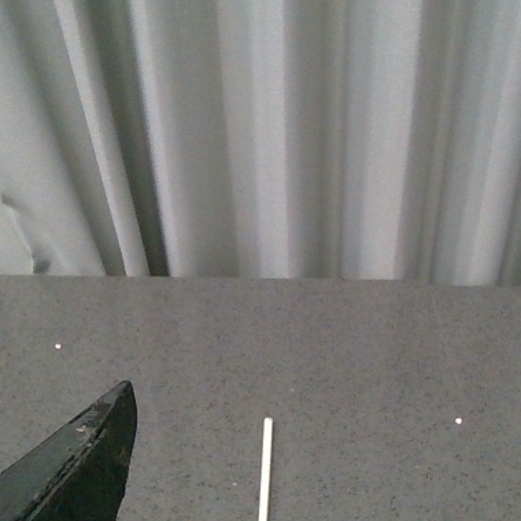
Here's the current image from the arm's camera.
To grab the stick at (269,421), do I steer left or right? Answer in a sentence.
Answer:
The lateral correction needed for the stick at (269,421) is to the left.
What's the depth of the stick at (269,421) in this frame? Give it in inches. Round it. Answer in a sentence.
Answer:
By my estimate, the stick at (269,421) is 19 inches from the camera.
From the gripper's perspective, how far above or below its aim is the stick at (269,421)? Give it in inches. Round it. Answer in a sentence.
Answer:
In the tool frame, the stick at (269,421)'s up/down displacement from the approach line is 11 inches down.
